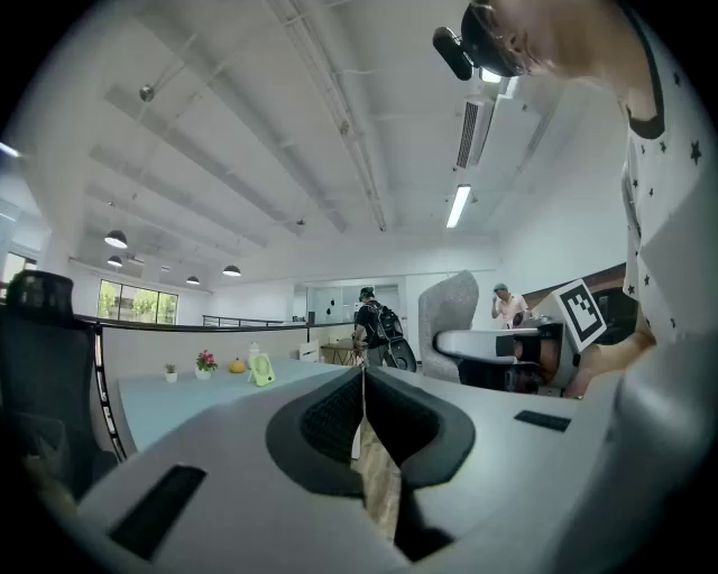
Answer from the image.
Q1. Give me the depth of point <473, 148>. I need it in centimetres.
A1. about 132.7 centimetres

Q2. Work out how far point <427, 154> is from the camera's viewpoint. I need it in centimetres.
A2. about 212.4 centimetres

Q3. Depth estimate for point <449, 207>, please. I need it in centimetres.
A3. about 329.6 centimetres

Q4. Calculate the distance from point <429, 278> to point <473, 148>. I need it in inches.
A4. about 117.5 inches

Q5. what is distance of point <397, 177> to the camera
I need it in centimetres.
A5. about 270.2 centimetres

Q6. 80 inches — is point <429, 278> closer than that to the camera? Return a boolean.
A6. false

